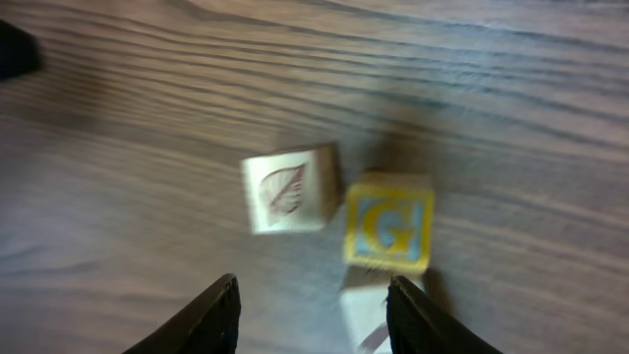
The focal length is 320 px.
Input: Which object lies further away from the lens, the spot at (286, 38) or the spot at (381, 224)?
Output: spot at (286, 38)
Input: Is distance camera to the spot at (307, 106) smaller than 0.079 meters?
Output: Nope
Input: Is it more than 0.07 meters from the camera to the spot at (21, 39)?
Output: Yep
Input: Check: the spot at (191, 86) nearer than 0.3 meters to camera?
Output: Yep
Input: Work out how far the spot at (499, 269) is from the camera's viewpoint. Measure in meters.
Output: 0.133
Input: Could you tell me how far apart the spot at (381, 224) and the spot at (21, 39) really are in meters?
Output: 0.168
